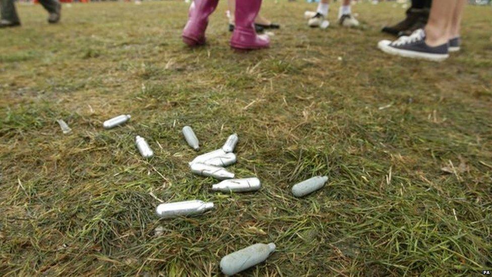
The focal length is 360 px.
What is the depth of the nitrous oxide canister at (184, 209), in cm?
45.1
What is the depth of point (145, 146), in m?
0.572
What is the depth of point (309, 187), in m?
0.499
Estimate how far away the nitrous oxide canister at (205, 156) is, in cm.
55.6
